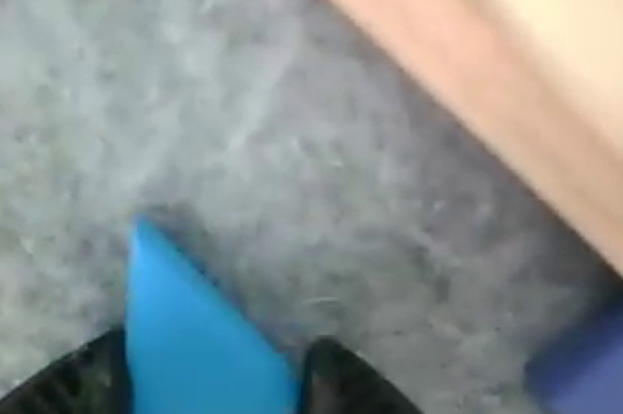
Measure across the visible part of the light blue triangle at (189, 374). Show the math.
True size ~ 2.4 cm
Edge pixels: (129, 372), (296, 379)
Apparent size = sqrt((296 - 129)**2 + (379 - 372)**2) = 167 px
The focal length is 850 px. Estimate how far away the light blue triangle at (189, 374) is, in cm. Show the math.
Distance = focal length * true size / apparent size = 850 * 2.4 / 167 = 12.2 cm
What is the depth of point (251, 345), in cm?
11.6
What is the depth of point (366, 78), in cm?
10.6
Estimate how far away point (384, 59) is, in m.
0.105
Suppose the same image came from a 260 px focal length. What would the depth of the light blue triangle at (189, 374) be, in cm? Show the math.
Distance = focal length * true size / apparent size = 260 * 2.4 / 167 = 3.7 cm
